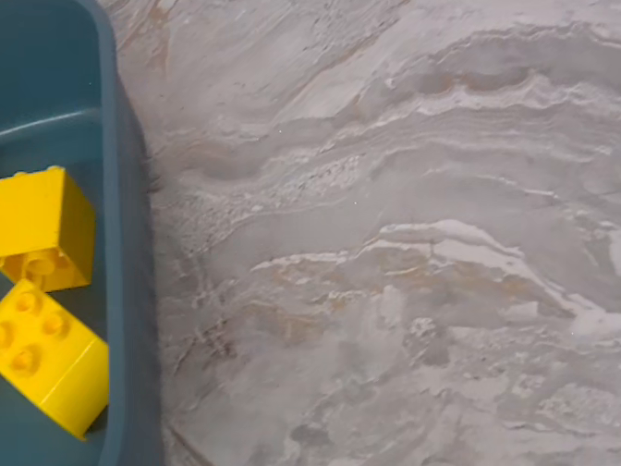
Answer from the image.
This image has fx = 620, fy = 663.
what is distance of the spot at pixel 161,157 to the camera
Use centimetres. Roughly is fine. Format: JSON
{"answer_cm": 31}

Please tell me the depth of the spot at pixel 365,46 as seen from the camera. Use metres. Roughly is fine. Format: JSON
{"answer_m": 0.33}

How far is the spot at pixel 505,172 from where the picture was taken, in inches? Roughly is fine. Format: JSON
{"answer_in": 11}

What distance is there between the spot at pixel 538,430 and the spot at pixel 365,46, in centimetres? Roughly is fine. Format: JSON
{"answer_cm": 19}

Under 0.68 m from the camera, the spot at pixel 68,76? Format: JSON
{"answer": true}

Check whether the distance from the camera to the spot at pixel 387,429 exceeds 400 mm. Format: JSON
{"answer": false}

